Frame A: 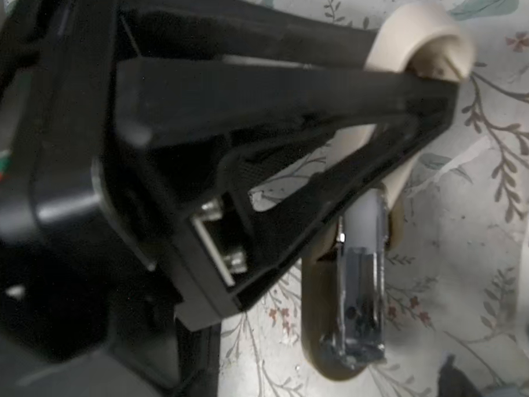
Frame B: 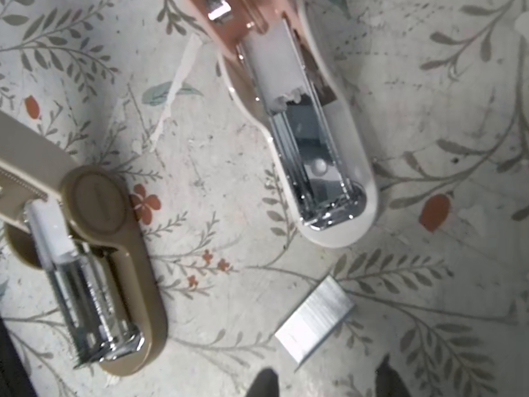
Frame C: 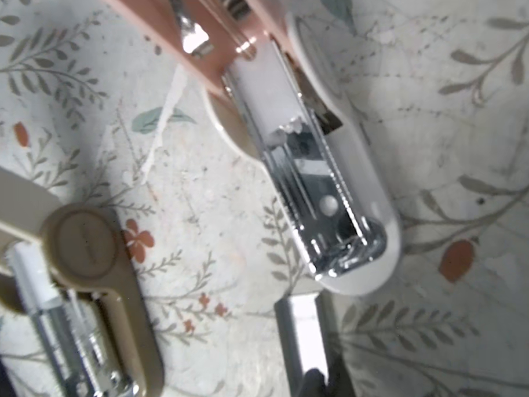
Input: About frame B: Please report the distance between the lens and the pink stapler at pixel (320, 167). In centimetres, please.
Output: 10.8
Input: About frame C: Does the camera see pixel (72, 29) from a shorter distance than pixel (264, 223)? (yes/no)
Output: no
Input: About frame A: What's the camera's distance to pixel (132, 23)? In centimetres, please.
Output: 9.6
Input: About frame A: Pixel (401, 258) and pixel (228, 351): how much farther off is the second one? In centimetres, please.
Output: 3.1
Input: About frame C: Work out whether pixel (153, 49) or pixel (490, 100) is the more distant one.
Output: pixel (153, 49)
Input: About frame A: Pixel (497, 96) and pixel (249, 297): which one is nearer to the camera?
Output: pixel (249, 297)
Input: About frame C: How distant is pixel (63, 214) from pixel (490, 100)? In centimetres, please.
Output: 12.4
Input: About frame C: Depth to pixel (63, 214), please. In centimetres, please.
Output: 12.9
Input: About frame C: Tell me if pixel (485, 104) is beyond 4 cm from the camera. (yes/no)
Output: yes
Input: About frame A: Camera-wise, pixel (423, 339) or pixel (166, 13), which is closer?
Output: pixel (166, 13)
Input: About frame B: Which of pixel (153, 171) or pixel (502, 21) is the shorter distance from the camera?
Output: pixel (502, 21)
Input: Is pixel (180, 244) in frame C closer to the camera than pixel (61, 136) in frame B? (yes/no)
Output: yes
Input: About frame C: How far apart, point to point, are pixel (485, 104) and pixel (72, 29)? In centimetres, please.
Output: 13.8
